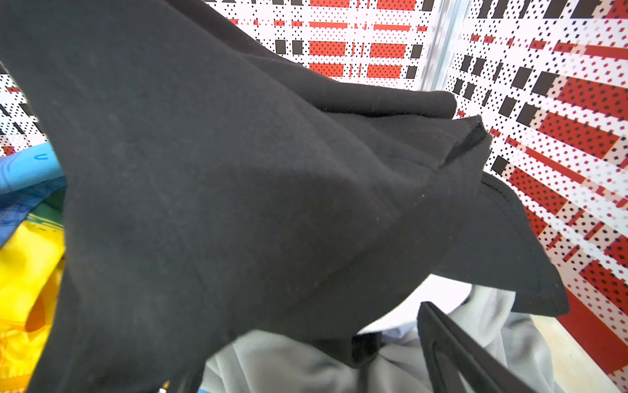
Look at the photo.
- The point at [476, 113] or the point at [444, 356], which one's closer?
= point at [444, 356]
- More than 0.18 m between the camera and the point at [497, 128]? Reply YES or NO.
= YES
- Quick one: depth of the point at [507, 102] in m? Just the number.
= 0.296
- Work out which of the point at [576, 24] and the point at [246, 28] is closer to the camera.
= point at [576, 24]
